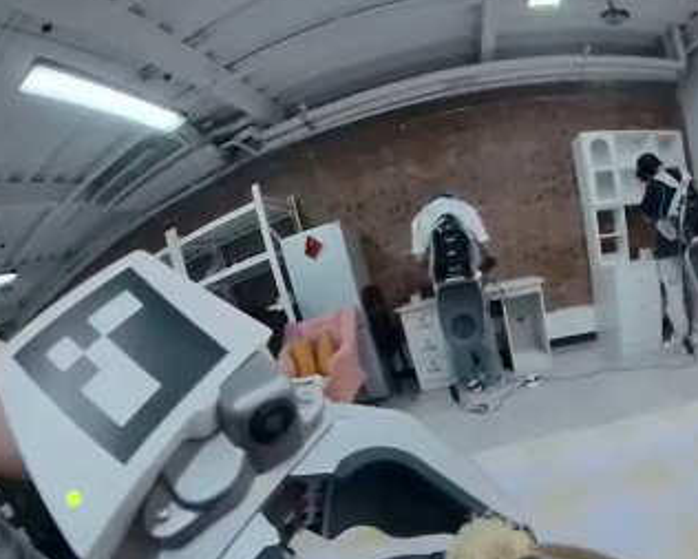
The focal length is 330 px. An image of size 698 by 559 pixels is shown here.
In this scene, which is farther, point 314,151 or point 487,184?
point 314,151

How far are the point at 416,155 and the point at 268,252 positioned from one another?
1597mm

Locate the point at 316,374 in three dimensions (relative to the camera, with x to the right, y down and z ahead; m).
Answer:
(-0.267, 0.704, 2.587)

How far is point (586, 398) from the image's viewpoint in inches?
65.97

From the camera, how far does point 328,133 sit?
3539 mm

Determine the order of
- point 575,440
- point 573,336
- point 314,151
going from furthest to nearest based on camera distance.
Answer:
point 314,151 > point 573,336 > point 575,440

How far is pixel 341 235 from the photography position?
9.403ft

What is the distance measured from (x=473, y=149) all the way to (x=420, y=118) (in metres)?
0.59

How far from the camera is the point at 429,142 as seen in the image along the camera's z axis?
10.566 ft

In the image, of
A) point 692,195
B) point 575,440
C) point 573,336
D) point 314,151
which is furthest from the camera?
point 314,151

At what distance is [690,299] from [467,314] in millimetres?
1966

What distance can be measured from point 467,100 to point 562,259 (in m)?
1.79

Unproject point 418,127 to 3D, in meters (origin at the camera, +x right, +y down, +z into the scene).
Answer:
(0.572, -1.479, 3.250)

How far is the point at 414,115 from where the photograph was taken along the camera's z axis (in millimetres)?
3257

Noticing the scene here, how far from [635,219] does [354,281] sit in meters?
2.58

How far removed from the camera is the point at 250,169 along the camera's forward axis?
12.571 feet

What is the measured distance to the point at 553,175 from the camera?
9.311ft

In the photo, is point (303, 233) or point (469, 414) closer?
point (469, 414)

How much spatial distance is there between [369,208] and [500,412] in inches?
90.30

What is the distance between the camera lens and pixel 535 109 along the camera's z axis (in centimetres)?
287.6

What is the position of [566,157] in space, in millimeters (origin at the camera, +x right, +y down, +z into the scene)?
(1912, -1305, 2791)

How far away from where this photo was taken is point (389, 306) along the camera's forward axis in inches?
133.89
